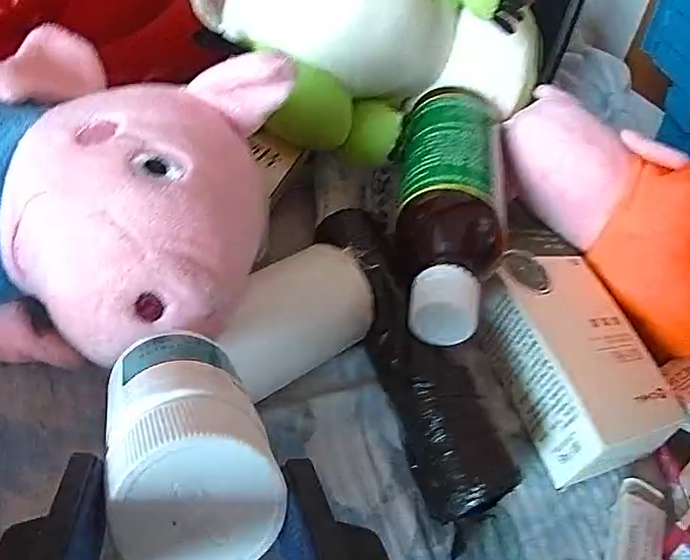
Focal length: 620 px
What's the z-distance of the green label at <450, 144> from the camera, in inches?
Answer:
11.0 in
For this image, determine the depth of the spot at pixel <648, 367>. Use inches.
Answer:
11.2 in
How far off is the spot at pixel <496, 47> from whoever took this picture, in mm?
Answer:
320 mm
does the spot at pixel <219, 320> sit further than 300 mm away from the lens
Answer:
no
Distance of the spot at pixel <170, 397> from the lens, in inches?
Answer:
4.4 in
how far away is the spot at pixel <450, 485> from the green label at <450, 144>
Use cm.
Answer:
14.8 cm
